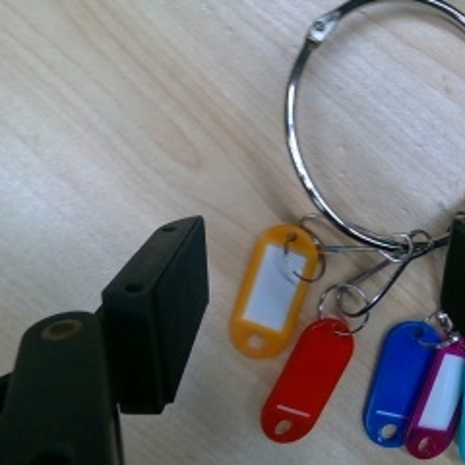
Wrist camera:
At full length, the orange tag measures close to 4.8 cm.
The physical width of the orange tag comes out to 2.2 cm.
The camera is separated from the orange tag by 14.4 cm.
